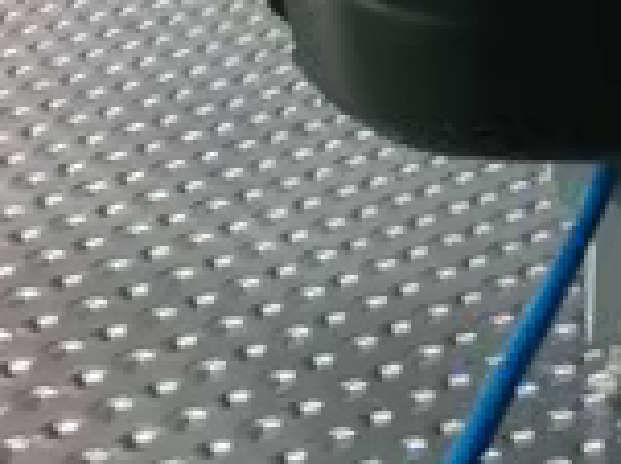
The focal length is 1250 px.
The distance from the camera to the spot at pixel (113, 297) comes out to 394 millimeters.
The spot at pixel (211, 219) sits 429 millimeters from the camera.
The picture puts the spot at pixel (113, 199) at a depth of 436 millimeters.
